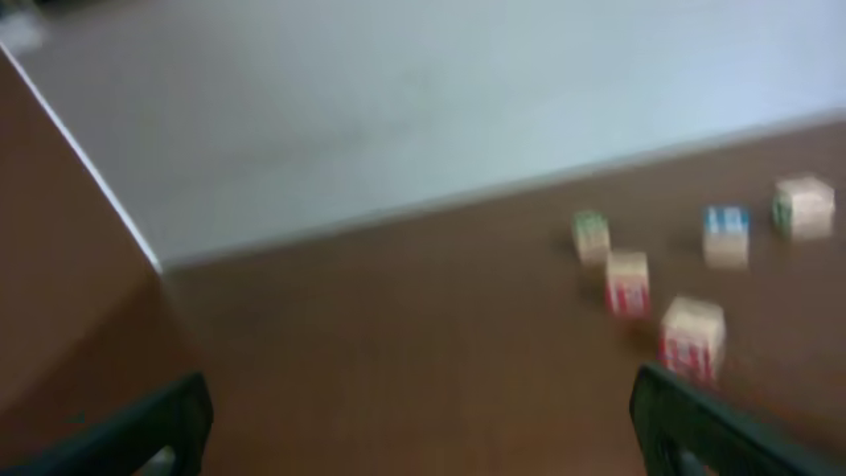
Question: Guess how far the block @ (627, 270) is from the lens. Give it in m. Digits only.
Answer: 0.344

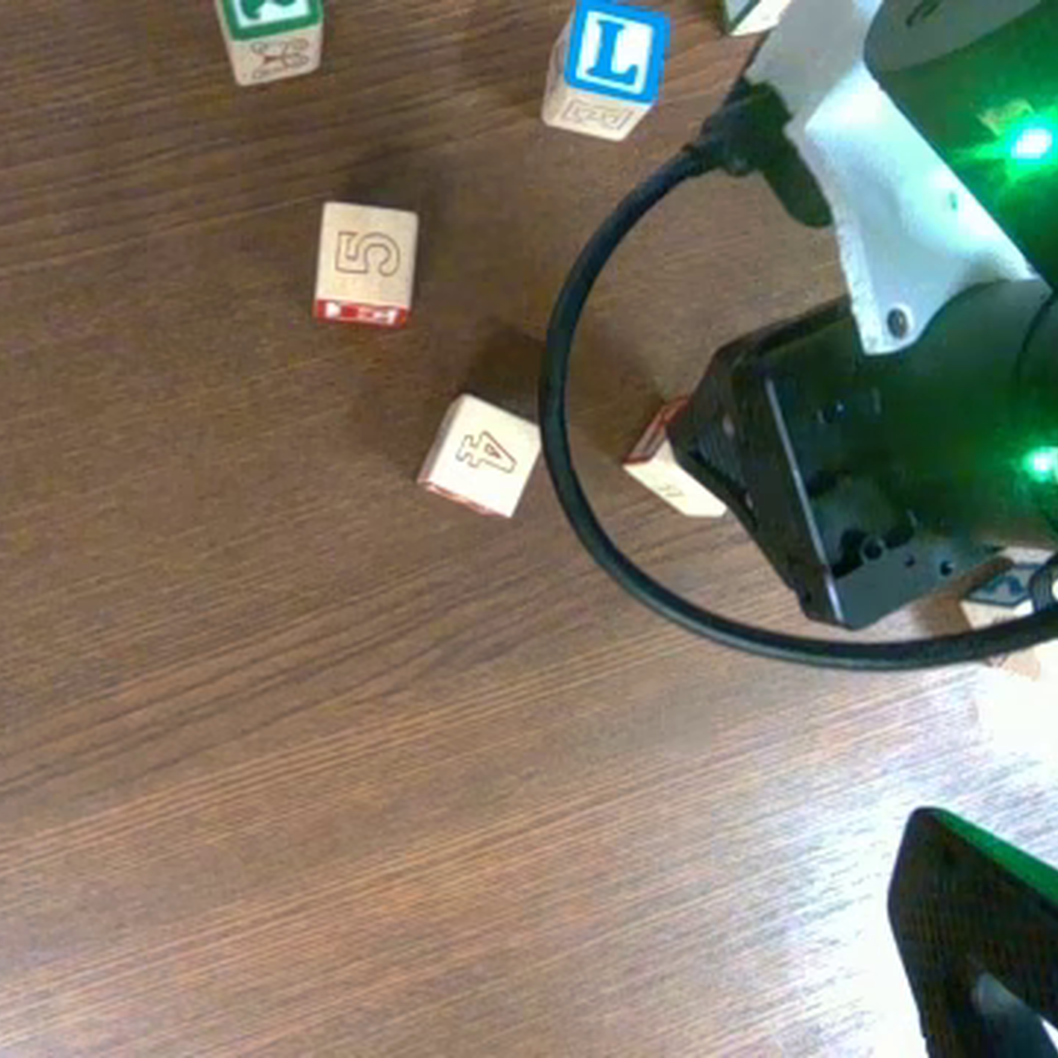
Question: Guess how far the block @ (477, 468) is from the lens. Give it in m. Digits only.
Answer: 0.303

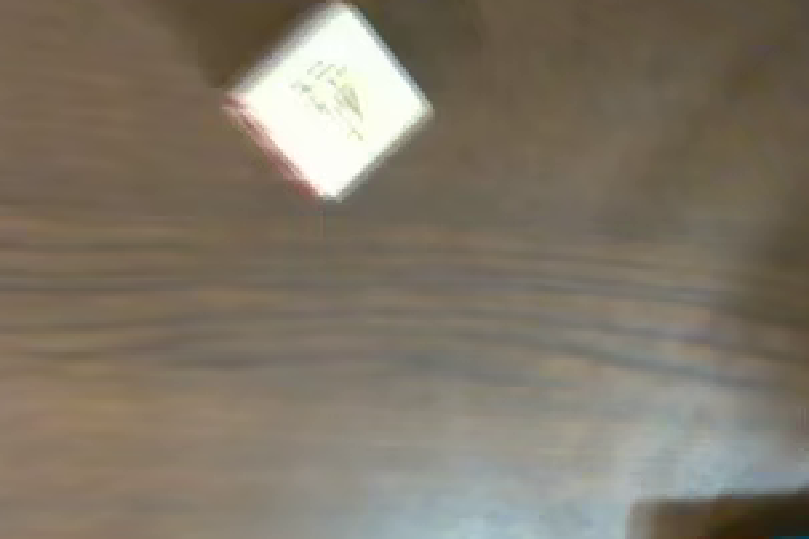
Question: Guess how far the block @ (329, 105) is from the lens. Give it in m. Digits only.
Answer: 0.186

